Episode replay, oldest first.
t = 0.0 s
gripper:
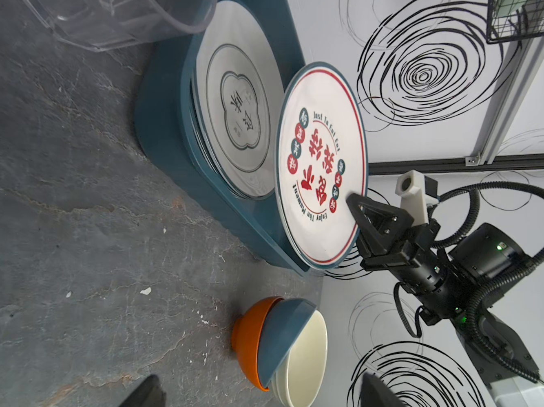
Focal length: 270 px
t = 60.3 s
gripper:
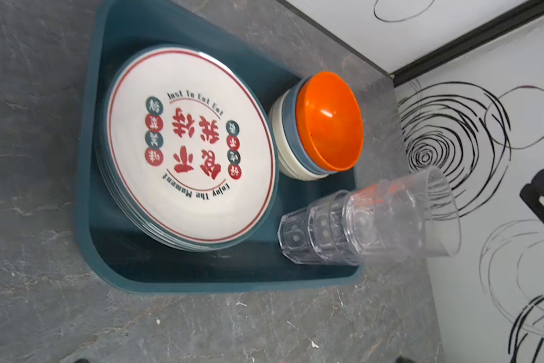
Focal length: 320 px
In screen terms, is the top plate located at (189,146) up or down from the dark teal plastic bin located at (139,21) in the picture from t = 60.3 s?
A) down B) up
A
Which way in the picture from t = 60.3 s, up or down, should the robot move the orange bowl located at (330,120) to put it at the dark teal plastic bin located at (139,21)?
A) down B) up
B
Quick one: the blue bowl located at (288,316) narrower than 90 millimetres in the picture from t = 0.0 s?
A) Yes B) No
A
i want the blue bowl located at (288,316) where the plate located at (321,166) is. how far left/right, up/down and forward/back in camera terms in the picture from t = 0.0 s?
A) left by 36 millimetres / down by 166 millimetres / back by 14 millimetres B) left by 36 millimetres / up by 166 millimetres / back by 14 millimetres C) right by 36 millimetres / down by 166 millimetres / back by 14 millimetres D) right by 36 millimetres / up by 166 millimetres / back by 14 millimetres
D
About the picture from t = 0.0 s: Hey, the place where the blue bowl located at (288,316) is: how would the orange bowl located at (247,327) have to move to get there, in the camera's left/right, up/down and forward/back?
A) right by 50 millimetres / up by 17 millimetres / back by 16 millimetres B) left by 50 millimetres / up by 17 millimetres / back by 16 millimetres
A
